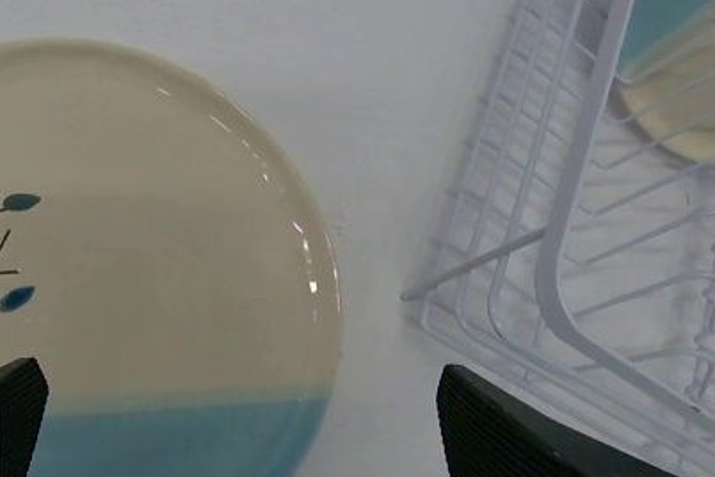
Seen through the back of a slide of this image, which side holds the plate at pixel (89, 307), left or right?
right

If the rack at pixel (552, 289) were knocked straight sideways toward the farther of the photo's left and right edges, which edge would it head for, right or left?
left

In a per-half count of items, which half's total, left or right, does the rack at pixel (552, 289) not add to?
left

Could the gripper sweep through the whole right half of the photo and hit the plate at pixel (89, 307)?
no

